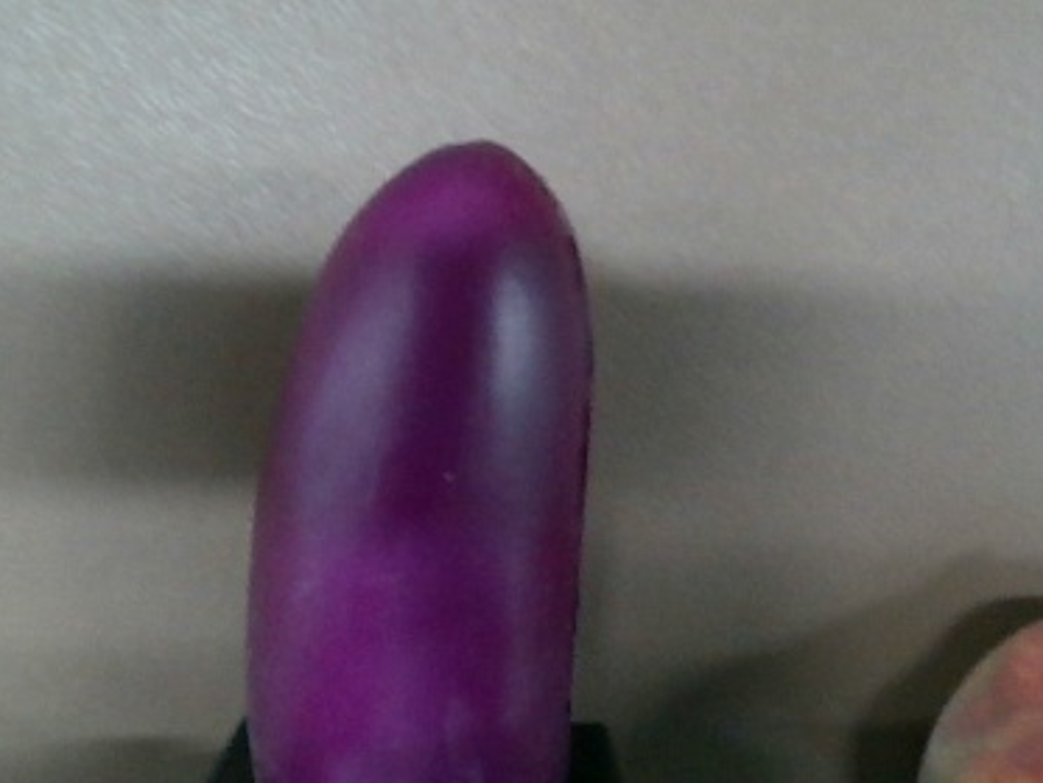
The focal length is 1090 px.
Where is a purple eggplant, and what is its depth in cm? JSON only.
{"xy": [415, 541], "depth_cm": 11.3}
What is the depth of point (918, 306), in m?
0.16
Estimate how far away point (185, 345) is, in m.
0.15
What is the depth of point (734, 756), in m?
0.17
